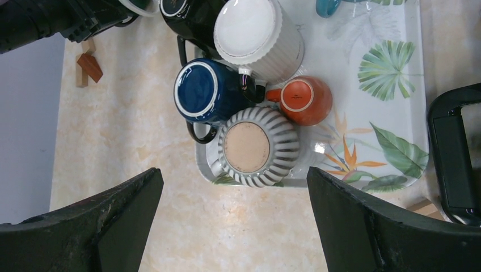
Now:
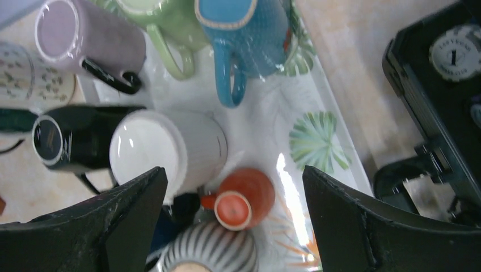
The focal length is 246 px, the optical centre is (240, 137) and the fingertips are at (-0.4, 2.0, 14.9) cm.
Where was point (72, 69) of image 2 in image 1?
out of view
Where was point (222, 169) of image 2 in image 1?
[292, 73]
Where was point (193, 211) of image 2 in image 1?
[257, 101]
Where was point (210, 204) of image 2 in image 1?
[275, 94]
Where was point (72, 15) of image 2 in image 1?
out of view
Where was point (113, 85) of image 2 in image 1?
out of view
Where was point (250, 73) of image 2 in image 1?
out of view
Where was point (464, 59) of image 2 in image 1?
out of view
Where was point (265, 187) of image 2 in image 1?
[327, 93]
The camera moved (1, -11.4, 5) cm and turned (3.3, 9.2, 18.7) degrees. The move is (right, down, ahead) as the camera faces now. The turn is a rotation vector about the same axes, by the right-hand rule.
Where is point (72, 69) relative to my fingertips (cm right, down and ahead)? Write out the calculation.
Same point in image 1: out of view, so can't triangulate
Depth ≈ 27.1 cm
Right of the camera ≈ -18.8 cm
Down from the camera ≈ -7.6 cm
From the fingertips = (right, down, depth) - fingertips = (-18.8, -7.6, 27.1) - (-0.4, 2.0, 14.9) = (-18.4, -9.6, 12.2) cm
Is that point where the fingertips would close? no
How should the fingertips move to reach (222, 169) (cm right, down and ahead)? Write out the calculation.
Same point in image 1: (292, 73)
Lens distortion: small
Without the rotation = (292, 73) rotated by (-3.3, -9.2, -18.7) degrees = (232, 82)
Parallax in y = 82 - 169 = -87 px
Pixels from centre = 82 - 137 = -55 px
Depth = (focal length × move down - pixels from centre × move ahead) / parallax = (246 × (-11.4) - (-55) × 5) / (-87) = (-2804.4 - (-275)) / (-87) = -2529.4 / (-87) = 29.1 cm
Right of the camera = (x - centre x) × depth / focal length = (222 - 240) × 29.1 / 246 = -2.1 cm
Down from the camera = (y - centre y) × depth / focal length = (169 - 137) × 29.1 / 246 = 3.8 cm
From the fingertips = (right, down, depth) - fingertips = (-2.1, 3.8, 29.1) - (-0.4, 2.0, 14.9) = (-1.7, 1.8, 14.2) cm
Is that point where the fingertips would close? no
